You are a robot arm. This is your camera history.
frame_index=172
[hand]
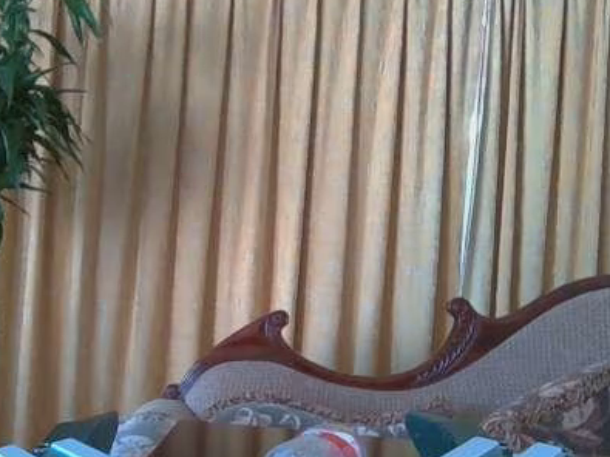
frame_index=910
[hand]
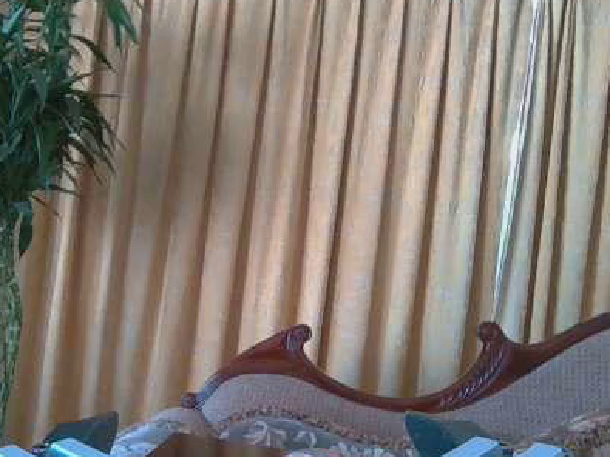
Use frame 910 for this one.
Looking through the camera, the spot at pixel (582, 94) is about 2.47 m away.
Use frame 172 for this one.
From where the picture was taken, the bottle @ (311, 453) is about 0.45 m away.
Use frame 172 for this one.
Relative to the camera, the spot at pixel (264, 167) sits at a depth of 2.46 m.
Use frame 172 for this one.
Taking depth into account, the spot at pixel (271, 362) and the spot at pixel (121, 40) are 1.48 m apart.
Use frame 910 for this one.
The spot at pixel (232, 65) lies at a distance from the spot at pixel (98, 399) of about 1.46 m.
